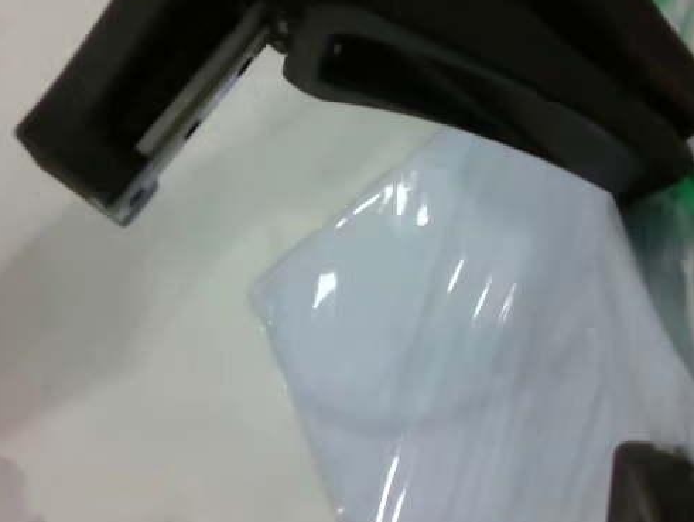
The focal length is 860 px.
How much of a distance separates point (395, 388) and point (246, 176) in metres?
0.155

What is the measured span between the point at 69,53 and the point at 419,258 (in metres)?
0.334

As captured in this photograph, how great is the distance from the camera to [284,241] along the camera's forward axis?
1.375 feet

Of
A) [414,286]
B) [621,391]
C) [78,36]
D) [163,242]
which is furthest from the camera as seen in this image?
[78,36]

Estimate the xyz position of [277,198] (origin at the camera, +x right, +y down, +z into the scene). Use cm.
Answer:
(-3.5, -3.1, 43.1)

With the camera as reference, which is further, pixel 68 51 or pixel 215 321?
pixel 68 51

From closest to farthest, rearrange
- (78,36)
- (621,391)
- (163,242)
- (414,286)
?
(621,391) < (414,286) < (163,242) < (78,36)

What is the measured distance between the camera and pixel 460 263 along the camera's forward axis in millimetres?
350

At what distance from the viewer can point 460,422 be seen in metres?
0.329

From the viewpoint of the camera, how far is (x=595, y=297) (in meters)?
0.310

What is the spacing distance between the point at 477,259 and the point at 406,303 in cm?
3.6

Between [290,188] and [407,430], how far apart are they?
146 mm

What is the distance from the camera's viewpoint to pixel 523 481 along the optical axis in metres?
0.307

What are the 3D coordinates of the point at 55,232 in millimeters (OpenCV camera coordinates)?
(-174, -17, 519)

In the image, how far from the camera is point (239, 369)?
406mm

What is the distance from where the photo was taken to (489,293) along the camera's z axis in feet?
1.110

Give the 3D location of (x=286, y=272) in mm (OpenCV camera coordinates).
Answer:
(-29, 5, 410)

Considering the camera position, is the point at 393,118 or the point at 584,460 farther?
the point at 393,118

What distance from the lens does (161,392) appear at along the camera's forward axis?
428 mm

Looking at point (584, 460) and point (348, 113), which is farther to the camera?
point (348, 113)

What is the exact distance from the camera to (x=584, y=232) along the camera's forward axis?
0.321 m

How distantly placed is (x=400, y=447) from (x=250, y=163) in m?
0.182

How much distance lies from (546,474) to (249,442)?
14.3 cm
